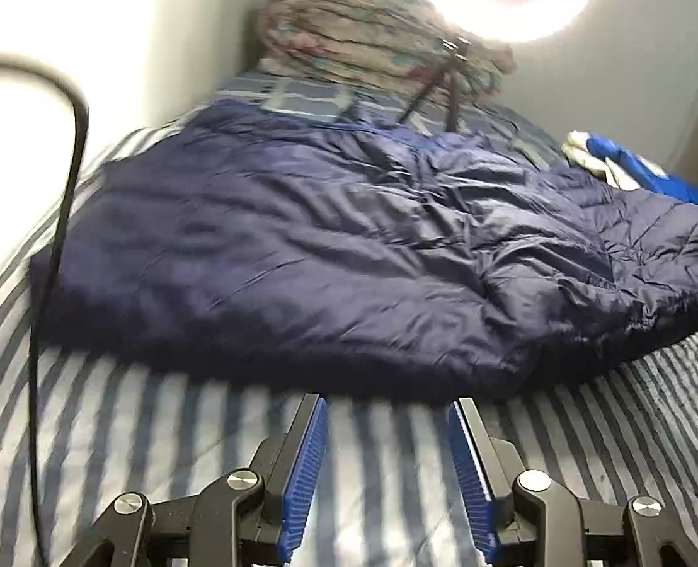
large navy puffer jacket (x, y): column 356, row 251
depth offset the spot at column 91, row 225 relative to the spot at column 233, row 418: 7.1 centimetres.
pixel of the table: Not in the image.
the striped bed sheet at column 130, row 446 depth: 13.7 centimetres.
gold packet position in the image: Not in frame.
